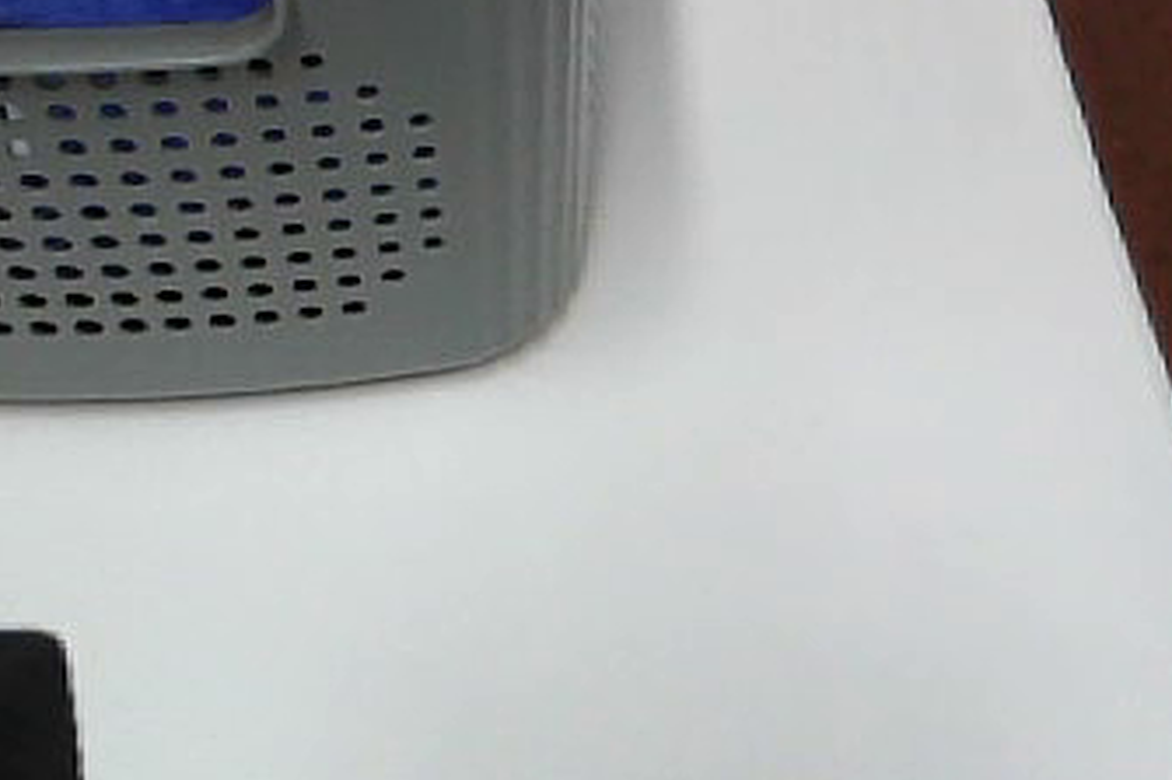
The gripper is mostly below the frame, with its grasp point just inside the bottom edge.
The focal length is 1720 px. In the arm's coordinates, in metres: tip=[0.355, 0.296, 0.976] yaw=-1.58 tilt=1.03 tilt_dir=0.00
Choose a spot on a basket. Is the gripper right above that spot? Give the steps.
Basket: at (145, 201)
Spot straight below the gripper: below the image
Gap right in the image ≈ -0.108 m
Gap up in the image ≈ 0.201 m
Image right, in the arm's axes = (cos(yaw), sin(yaw)) = (cos(-1.58), sin(-1.58)) = (-0.009, -1.000)
Image up, in the arm's axes = (-sin(yaw), cos(yaw)) = (1.000, -0.009)
Move = gap right * image right + gap up * image up = -0.108 * (-0.009, -1.000) + 0.201 * (1.000, -0.009) = (0.202, 0.106) m
New position = tip + move = (0.355, 0.296) + (0.202, 0.106) = (0.557, 0.402) m
Length of the move = sqrt(0.202^2 + 0.106^2) = 0.228 m
Lined up (within 0.02 m)? 0.228 >= 0.02, so no
